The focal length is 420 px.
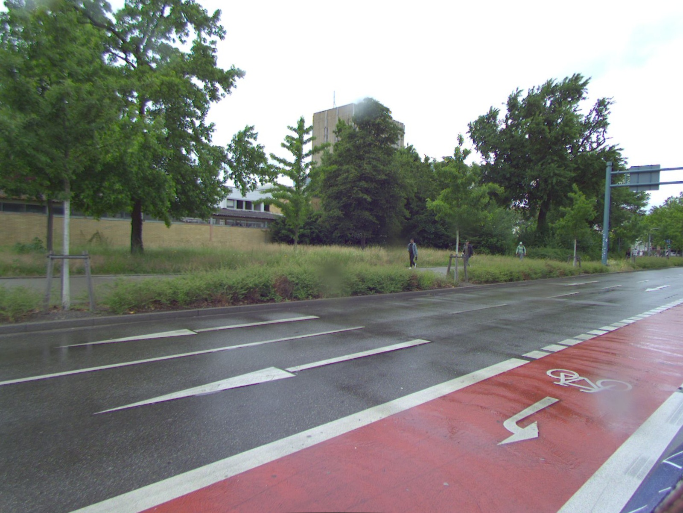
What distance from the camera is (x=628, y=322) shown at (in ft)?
30.3

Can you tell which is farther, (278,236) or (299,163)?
(278,236)

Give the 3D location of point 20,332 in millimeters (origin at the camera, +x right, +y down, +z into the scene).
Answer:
(-5303, 1208, 6944)

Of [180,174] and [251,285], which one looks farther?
[180,174]

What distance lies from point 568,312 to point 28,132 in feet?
40.7

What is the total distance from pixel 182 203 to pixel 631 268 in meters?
33.0

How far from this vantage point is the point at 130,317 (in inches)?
322

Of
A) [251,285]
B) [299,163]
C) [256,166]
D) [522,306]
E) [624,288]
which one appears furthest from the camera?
[299,163]

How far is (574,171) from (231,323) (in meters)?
39.9

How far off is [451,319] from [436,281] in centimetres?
681

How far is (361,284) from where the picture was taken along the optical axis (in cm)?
1285

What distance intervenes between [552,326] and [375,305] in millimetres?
5616

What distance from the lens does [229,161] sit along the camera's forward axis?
2151 centimetres

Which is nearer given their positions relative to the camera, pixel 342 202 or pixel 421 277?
pixel 421 277

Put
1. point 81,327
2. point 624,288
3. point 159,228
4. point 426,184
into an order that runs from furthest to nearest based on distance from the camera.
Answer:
point 426,184 > point 159,228 > point 624,288 > point 81,327

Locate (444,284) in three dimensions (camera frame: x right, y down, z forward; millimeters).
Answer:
(3856, 999, 15996)

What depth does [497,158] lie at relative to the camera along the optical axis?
4550cm

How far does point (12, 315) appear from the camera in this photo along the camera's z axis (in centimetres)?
732

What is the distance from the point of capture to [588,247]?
46.7 metres

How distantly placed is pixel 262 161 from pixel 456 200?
9732 millimetres

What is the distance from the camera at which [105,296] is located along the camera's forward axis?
8330 mm

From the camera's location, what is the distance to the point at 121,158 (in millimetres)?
12271

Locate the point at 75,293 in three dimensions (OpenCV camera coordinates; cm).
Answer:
(-574, 77, 907)
